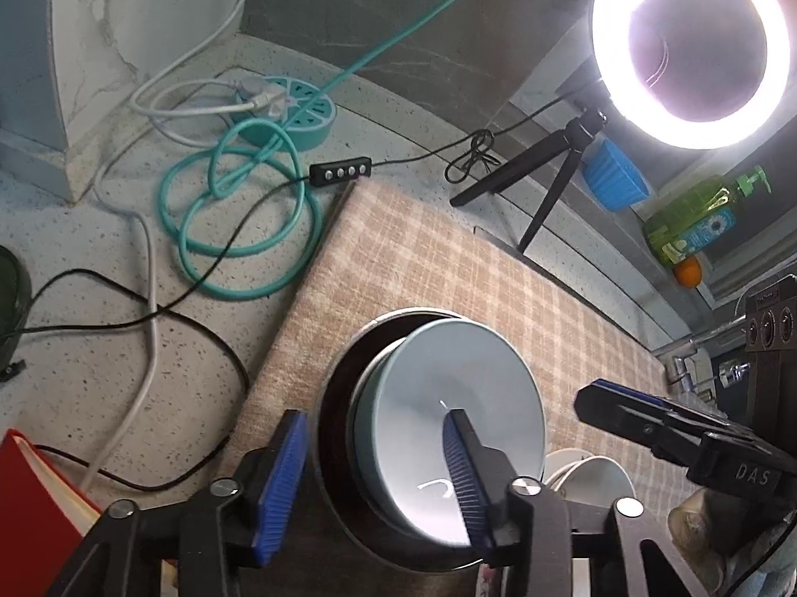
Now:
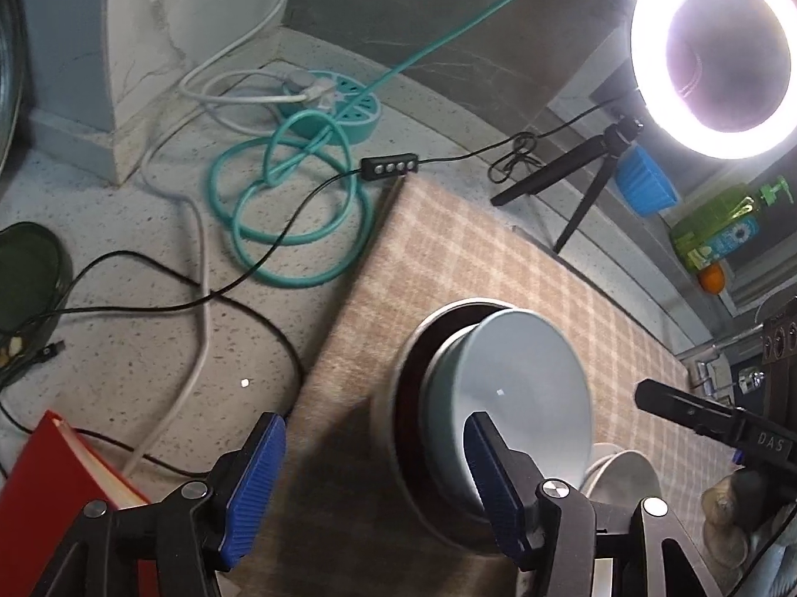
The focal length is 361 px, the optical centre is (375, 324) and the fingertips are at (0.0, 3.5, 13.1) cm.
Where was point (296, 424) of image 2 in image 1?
[238, 438]
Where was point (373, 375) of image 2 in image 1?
[316, 388]
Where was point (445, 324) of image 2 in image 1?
[380, 335]
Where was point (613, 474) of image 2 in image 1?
[579, 480]
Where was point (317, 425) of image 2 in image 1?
[258, 439]
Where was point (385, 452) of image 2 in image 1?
[313, 468]
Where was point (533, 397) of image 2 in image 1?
[479, 406]
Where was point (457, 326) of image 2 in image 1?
[393, 336]
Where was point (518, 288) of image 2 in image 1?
[475, 291]
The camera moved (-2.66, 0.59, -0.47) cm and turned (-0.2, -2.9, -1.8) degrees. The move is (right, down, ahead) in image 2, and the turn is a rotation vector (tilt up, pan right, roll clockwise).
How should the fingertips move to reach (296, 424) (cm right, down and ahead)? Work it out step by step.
Same point in image 1: (238, 438)
Lens distortion: too large to triangulate
Depth ≈ 20.4 cm
Right of the camera ≈ -4.7 cm
Down from the camera ≈ 5.9 cm
From the fingertips = (right, down, depth) - fingertips = (-4.7, 5.9, 20.4) - (0.0, 3.5, 13.1) = (-4.7, 2.4, 7.3) cm
Between the fingers? no
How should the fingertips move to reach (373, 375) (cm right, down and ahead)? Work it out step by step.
Same point in image 1: (316, 388)
Lens distortion: small
Corrected for the turn = (316, 388) rotated by (0.2, 2.9, 1.8) degrees = (333, 385)
Shift in x = 333 - 373 = -40 px
Pixels from centre = 333 - 375 = -42 px
Depth = (focal length * move right - pixels from centre * move ahead) / shift = (361 * (-2.66) - (-42) * (-0.47)) / (-40) = (-960.26 - 19.74) / (-40) = -980 / (-40) = 24.5 cm
Right of the camera = (x - centre x) * depth / focal length = (373 - 375) * 24.5 / 361 = -0.1 cm
Down from the camera = (y - centre y) * depth / focal length = (375 - 324) * 24.5 / 361 = 3.5 cm
From the fingertips = (right, down, depth) - fingertips = (-0.1, 3.5, 24.5) - (0.0, 3.5, 13.1) = (-0.1, 0.0, 11.4) cm
Between the fingers? no
